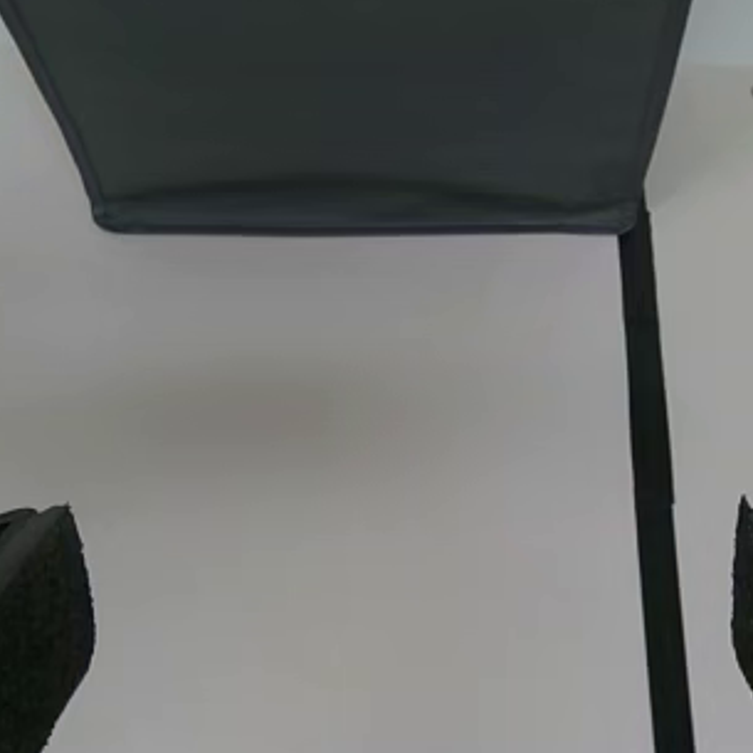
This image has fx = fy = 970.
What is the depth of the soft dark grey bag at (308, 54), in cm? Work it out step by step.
Physical size ≈ 28.8 cm
Edges: (25, 54), (675, 54)
Size in the image = 675 - 25 = 650 px
Depth = focal length · physical size / size in the image = 970 · 28.8 / 650 = 43.0 cm
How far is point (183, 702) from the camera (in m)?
0.422
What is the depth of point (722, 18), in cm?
56.7
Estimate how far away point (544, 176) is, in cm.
49.9
